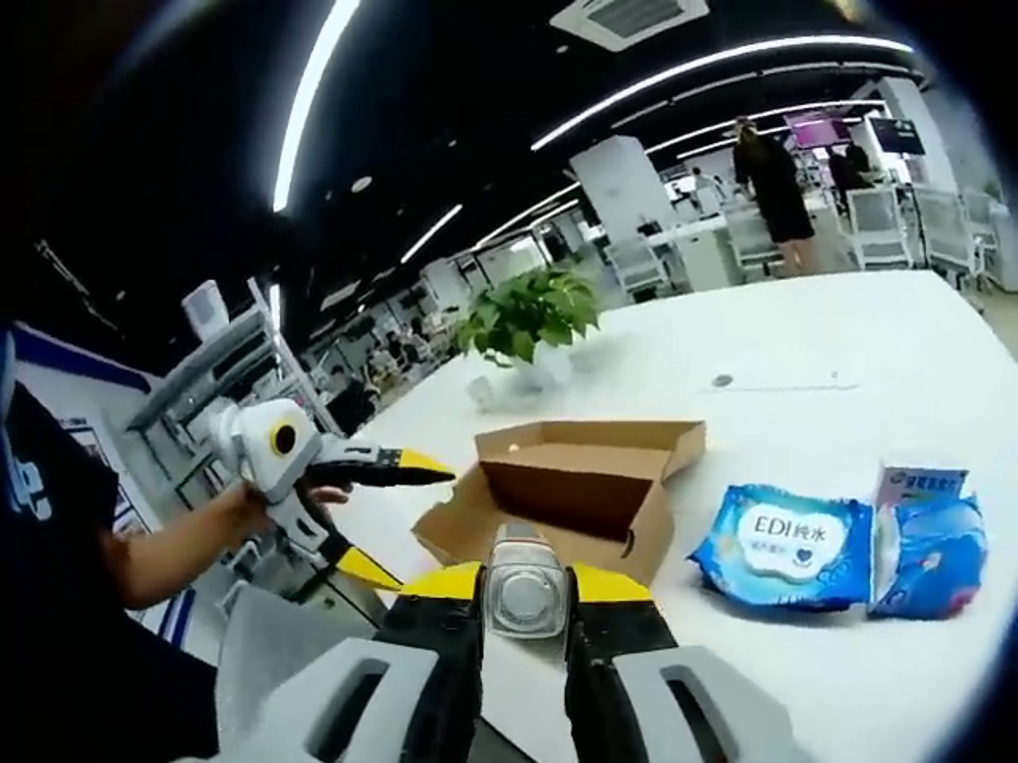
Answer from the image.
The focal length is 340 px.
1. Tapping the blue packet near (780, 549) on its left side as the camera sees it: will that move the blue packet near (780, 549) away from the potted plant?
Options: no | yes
yes
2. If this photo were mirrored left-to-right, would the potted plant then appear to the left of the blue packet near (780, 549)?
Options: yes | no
no
